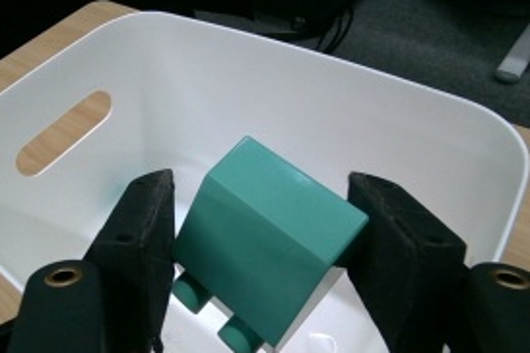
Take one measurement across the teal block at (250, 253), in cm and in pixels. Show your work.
Actual size ≈ 3.4 cm
Edge pixels: (217, 297), (310, 177)
Size in the image = √((310 - 217)² + (297 - 177)²) = 152 px
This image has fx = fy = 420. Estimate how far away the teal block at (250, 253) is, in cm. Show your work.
Depth = focal length · actual size / size in the image = 420 · 3.4 / 152 = 9.4 cm
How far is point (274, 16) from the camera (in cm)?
165.8
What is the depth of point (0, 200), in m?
0.267
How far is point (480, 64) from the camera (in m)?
1.426
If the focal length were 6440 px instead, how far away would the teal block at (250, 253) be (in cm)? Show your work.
Depth = focal length · actual size / size in the image = 6440 · 3.4 / 152 = 144.1 cm
